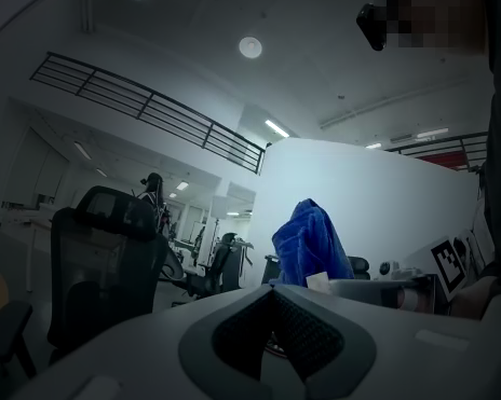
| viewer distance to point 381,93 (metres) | 3.49 |
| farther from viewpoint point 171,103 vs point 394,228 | point 171,103 |
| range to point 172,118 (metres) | 3.21 |
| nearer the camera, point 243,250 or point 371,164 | point 371,164 |
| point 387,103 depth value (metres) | 3.67 |
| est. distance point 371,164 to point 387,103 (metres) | 4.02 |
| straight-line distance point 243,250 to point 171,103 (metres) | 3.53 |
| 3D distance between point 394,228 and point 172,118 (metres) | 4.33 |
